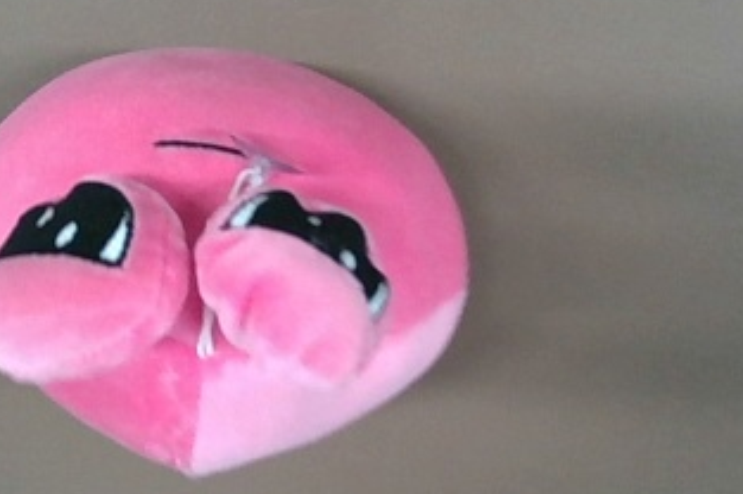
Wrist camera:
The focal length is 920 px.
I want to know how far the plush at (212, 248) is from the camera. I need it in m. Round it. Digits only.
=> 0.24
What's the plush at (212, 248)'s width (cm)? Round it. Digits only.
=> 17
